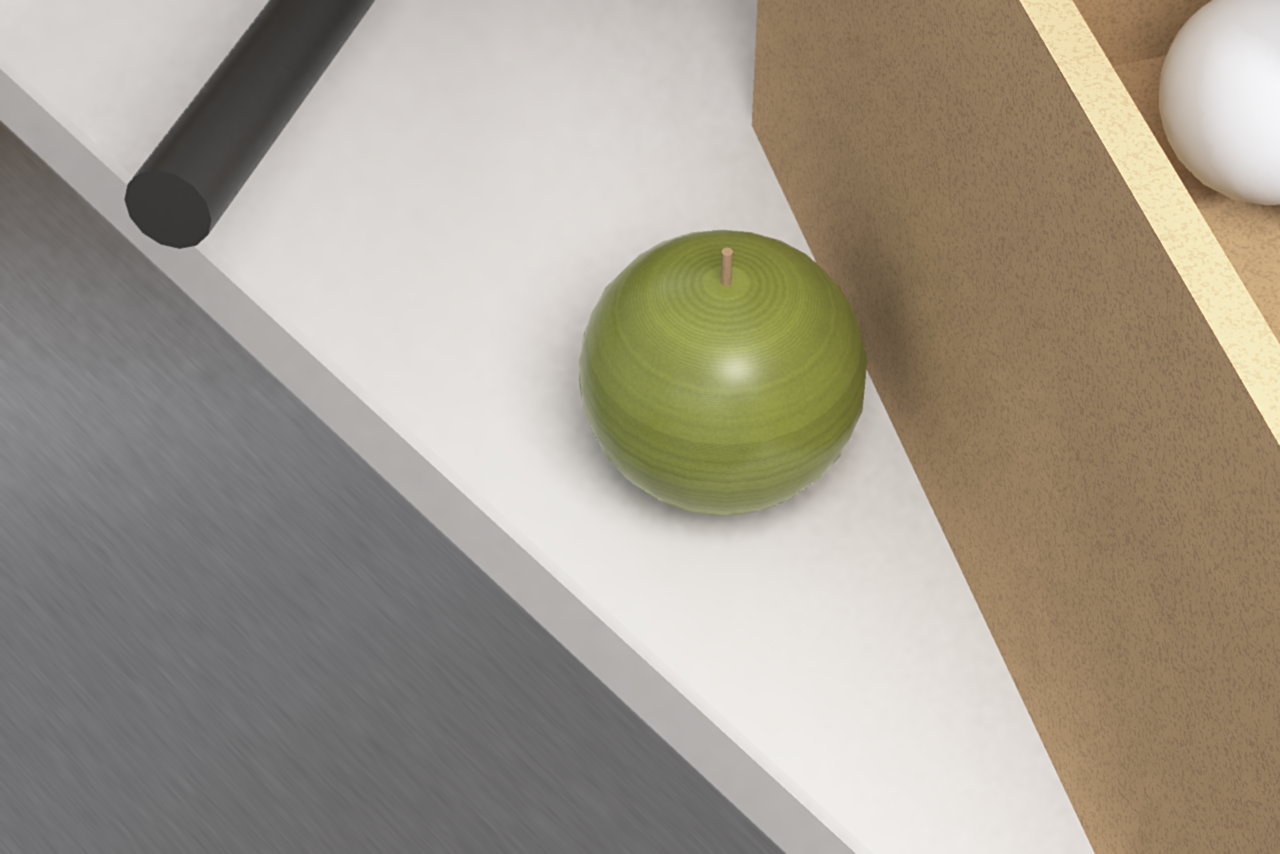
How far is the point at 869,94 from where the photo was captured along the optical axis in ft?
2.092

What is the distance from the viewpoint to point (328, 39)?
27.24 inches

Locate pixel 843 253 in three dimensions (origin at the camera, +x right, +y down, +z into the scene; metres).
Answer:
(0.051, -0.044, 0.690)

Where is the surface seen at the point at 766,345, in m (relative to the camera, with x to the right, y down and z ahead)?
(0.029, -0.018, 0.620)

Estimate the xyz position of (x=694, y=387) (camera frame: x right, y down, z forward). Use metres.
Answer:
(0.012, -0.009, 0.618)

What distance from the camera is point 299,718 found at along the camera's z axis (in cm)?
151.1

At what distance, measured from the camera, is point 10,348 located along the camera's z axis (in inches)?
66.30

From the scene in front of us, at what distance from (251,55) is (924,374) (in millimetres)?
183

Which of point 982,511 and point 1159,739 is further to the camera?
point 982,511

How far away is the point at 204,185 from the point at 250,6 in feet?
0.521

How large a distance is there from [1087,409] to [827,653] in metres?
0.118

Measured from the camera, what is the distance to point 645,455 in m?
0.630

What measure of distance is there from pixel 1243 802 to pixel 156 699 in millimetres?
1081

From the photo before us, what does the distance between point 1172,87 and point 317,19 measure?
0.217 m

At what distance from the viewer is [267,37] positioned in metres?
0.678

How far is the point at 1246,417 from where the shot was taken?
18.48 inches

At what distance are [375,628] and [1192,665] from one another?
1063 mm

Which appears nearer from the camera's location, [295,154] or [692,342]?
[692,342]

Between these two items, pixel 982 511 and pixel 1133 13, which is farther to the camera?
pixel 1133 13

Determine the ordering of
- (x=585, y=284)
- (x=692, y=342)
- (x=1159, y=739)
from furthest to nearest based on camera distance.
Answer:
(x=585, y=284) > (x=692, y=342) > (x=1159, y=739)

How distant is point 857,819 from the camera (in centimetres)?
60.9

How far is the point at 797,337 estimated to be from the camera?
623 mm

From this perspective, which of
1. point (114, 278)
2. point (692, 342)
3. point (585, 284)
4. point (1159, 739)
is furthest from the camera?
point (114, 278)
